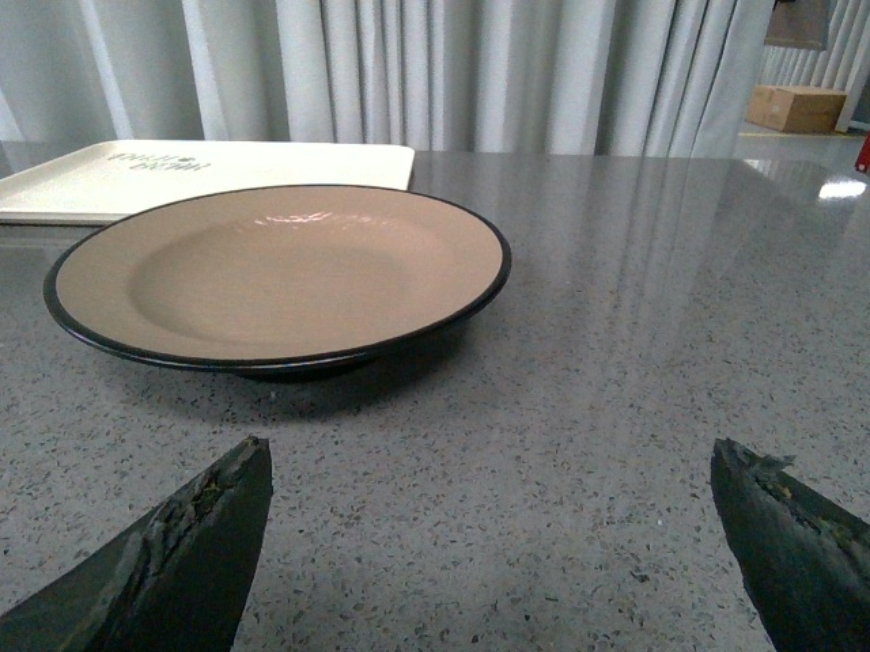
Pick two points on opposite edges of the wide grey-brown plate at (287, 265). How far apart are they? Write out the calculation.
Physical size ~ 20.3 cm
Edges: (45, 283), (505, 283)
Apparent size = 505 - 45 = 460 px
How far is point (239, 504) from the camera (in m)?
0.085
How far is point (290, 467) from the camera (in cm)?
21.2
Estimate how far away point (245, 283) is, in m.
0.311
